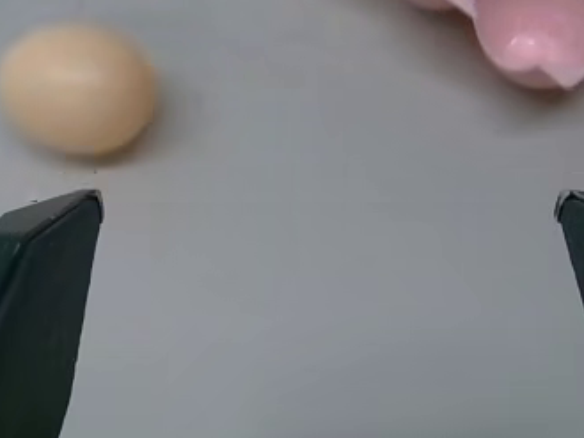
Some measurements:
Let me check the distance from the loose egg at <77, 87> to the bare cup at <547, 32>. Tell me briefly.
Straight line: 152mm.
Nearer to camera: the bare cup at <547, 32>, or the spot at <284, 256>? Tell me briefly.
Looks like the spot at <284, 256>.
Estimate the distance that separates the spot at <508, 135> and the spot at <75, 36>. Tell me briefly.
Roughly 133mm.
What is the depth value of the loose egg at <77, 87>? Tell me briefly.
Somewhere near 189mm.
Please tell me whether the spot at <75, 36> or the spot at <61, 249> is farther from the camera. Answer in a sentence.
The more distant is the spot at <75, 36>.
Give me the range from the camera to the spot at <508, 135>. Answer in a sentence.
It's roughly 218mm from the lens.
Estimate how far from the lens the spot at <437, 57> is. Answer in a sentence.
It's about 236mm away.
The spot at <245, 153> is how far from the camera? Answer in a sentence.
That's 214mm.
